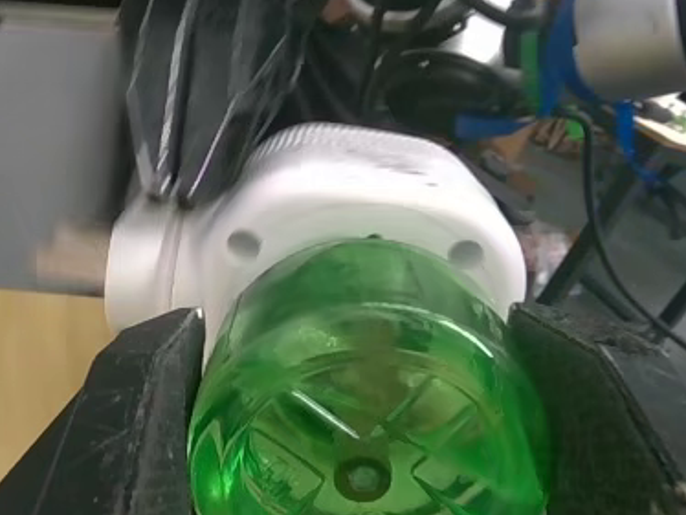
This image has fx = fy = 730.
Relative to the spot at pixel 395,393, how far back does the spot at pixel 318,257 sit? Use a full sentence.
Taking the spot at pixel 395,393 as the reference, the spot at pixel 318,257 is farther away by 29 mm.
Relative to the spot at pixel 276,332, how far back does the spot at pixel 79,332 sit? Use a full sentence.
Taking the spot at pixel 276,332 as the reference, the spot at pixel 79,332 is farther away by 451 mm.
Relative to the spot at pixel 670,400, how far back does the heater near 349,204 sit? Use a full sentence.
Taking the spot at pixel 670,400 as the reference, the heater near 349,204 is farther away by 44 mm.
Check whether the distance from the camera to the spot at pixel 393,387 is below 50 mm.
no
Find the distance between the spot at pixel 243,314 and the camera. Use a full sentence.
Looking through the camera, the spot at pixel 243,314 is about 103 mm away.
Give me the direct distance from the spot at pixel 276,332 to the spot at pixel 393,387. Use a full sentence.
The distance separating the spot at pixel 276,332 and the spot at pixel 393,387 is roughly 15 mm.
